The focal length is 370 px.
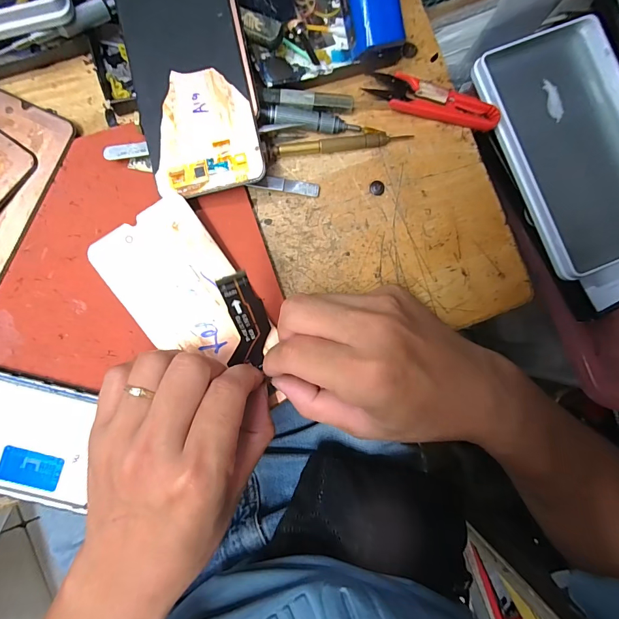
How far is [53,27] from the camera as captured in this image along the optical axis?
0.223m

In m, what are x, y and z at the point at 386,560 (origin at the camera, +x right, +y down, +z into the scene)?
(0.067, 0.217, 0.317)

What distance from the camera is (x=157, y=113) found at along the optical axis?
9.16 inches

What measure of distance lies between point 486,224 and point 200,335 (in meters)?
0.217

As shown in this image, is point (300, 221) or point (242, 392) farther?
point (300, 221)

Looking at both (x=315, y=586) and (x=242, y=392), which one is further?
(x=315, y=586)

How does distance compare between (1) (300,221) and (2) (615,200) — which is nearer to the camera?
(1) (300,221)

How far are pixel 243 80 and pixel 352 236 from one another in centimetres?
12.1

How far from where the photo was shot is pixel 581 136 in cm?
28.3

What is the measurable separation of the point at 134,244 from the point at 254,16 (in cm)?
16.3

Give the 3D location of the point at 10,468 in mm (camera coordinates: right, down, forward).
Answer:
(-182, 97, 224)

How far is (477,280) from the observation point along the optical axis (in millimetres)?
266

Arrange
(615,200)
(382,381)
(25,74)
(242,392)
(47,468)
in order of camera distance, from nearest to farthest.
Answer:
(382,381) → (242,392) → (47,468) → (25,74) → (615,200)

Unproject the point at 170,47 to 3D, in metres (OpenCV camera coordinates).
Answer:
(-0.088, -0.165, 0.231)

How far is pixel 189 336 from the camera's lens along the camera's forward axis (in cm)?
24.3

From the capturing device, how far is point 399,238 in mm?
264

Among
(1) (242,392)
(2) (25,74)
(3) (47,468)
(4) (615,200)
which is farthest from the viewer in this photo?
(4) (615,200)

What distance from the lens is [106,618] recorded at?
0.601 feet

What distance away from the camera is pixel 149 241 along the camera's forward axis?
23.5 cm

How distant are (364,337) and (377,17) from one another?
0.670 feet

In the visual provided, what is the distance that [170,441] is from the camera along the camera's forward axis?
174 millimetres

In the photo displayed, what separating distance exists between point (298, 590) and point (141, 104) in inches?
14.29

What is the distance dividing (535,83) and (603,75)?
0.048 m
